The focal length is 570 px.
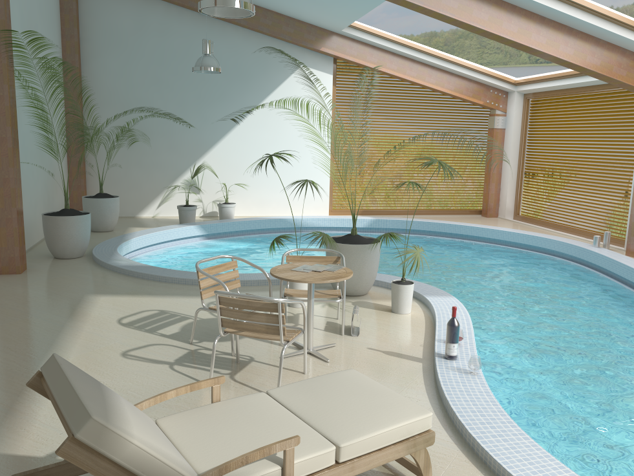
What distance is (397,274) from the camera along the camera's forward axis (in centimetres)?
907

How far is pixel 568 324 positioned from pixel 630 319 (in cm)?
94

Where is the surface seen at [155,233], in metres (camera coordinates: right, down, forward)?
(-2.92, -0.08, 10.39)

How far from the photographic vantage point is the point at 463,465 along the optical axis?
3266mm

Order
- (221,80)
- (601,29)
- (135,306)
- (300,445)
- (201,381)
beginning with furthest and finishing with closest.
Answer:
1. (221,80)
2. (601,29)
3. (135,306)
4. (201,381)
5. (300,445)

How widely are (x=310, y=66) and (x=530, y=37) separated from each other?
5.74 m

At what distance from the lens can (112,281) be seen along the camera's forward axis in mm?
7164

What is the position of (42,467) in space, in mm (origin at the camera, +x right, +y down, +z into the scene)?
(-1234, 1032, 2581)

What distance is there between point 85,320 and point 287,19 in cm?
889

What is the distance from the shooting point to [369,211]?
555 inches

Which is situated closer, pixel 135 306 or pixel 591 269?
pixel 135 306

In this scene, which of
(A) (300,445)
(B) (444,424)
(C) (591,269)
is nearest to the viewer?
(A) (300,445)

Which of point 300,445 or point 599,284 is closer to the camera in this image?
point 300,445

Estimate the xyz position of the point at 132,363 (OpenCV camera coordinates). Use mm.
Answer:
(-1486, 1011, 4616)

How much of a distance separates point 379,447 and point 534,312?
5.04 meters

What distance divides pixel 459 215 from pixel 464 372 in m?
10.7

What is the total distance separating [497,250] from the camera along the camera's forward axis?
37.1ft

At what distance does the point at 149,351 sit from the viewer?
4.89m

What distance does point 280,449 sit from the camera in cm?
241

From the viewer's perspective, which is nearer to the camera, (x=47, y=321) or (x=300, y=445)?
(x=300, y=445)

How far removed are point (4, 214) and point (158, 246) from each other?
11.7 feet

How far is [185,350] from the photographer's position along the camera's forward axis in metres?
4.94

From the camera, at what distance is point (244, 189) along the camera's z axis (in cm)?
1315
